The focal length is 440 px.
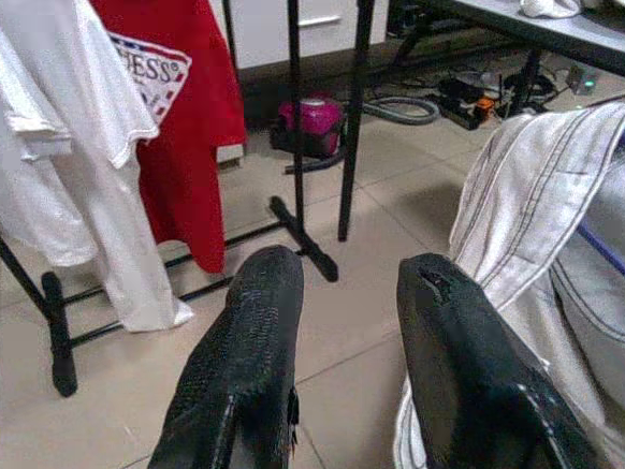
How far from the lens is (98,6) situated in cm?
70.7

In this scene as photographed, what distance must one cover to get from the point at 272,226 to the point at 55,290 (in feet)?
1.893

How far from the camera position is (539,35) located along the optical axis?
0.528 meters

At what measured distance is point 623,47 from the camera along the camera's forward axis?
46.0 centimetres

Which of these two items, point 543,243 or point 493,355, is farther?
point 543,243

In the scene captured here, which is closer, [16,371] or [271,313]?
[271,313]

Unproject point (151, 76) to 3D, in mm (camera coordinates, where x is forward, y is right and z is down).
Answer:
(762, -277, -273)

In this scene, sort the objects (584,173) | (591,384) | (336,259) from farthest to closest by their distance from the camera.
(336,259)
(591,384)
(584,173)

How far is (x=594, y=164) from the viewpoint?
0.277 meters

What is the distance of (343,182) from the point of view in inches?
43.93

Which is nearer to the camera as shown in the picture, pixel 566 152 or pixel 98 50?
pixel 566 152

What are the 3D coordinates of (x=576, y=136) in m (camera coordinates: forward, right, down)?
(0.290, 0.176, -0.065)

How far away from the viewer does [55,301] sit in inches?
41.65

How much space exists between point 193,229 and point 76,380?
1.333ft

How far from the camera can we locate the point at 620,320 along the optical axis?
0.302 metres

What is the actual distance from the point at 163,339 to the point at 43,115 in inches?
22.41

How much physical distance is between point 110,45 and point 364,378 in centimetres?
76.6

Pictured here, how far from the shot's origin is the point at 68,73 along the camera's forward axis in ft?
2.137

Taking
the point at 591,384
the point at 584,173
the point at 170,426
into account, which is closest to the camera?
the point at 170,426

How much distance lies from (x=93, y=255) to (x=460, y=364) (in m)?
0.889

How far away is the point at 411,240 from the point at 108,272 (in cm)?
77.9

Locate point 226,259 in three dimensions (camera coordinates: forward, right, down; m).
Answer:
(1.220, -0.238, 0.069)

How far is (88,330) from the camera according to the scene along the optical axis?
3.395 feet
